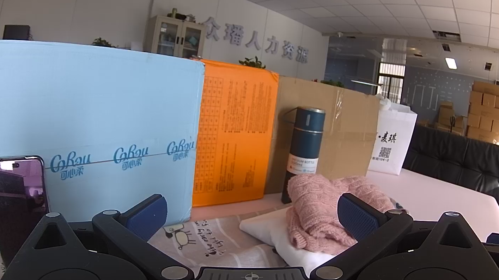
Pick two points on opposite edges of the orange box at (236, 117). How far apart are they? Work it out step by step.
True size ~ 28.1 cm
Endpoints: (231, 202), (240, 65)
Size in the image = sqrt((240 - 231)**2 + (202 - 65)**2) = 137 px
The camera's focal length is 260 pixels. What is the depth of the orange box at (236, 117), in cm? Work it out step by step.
Distance from the camera = focal length * true size / size in the image = 260 * 28.1 / 137 = 53.3 cm
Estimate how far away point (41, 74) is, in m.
0.205
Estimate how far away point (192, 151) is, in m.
0.414
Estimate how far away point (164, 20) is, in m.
3.383
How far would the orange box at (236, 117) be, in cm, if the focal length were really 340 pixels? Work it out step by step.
Distance from the camera = focal length * true size / size in the image = 340 * 28.1 / 137 = 69.7 cm
